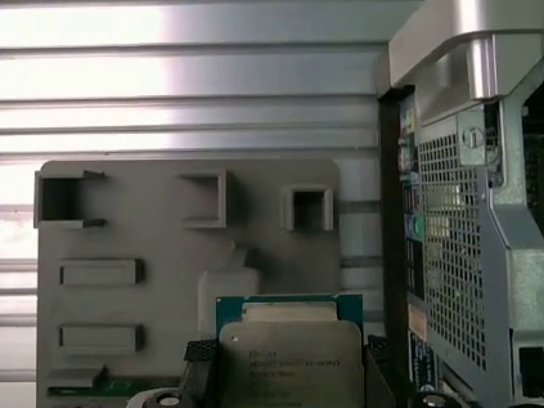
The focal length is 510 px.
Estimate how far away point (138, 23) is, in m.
0.387
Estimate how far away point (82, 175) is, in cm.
33.6
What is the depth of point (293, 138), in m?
0.381
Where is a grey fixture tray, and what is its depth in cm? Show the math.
Location: (127, 233)
Opposite edges: (38, 283), (341, 279)
Apparent size = √((341 - 38)² + (283 - 279)²) = 303 px
Real size ≈ 22.0 cm
Depth = focal length × real size / apparent size = 510 × 22.0 / 303 = 37.0 cm
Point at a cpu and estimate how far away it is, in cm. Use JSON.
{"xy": [290, 386], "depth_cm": 15.0}
